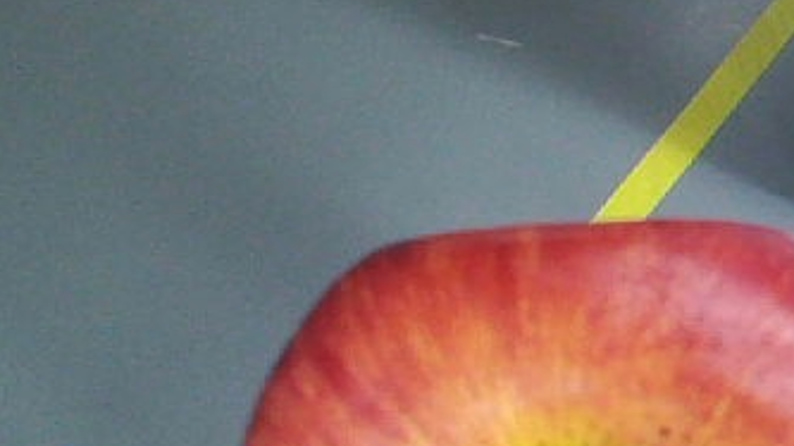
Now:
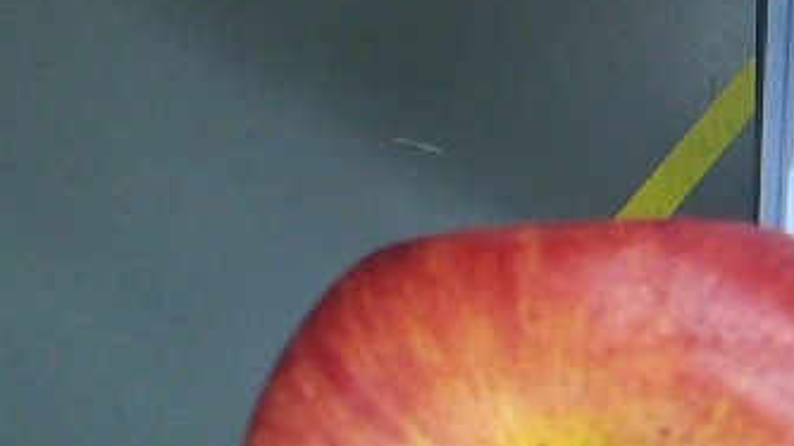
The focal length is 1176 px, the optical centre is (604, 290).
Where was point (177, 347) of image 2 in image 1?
[287, 219]
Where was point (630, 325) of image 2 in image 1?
moved
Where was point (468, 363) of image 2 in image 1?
moved
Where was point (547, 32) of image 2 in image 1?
out of view
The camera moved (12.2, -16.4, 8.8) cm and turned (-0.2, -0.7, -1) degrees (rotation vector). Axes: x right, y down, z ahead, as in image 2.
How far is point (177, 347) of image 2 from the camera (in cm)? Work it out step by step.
Same point in image 1: (287, 219)
Lens distortion: small
With the camera's turn undone = (287, 219) rotated by (0.2, 0.7, 1) degrees = (304, 210)
Parallax in y = 210 - 347 = -137 px
Pixels from centre = 210 - 290 = -80 px
Depth = (focal length × move down - pixels from centre × move ahead) / parallax = (1176 × (-16.4) - (-80) × 8.8) / (-137) = (-19286.4 - (-704)) / (-137) = -18582.4 / (-137) = 135.6 cm
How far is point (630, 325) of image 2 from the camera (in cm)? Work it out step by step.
Same point in image 1: it moved, so can't triangulate
Depth by eye ≈ 10.9 cm
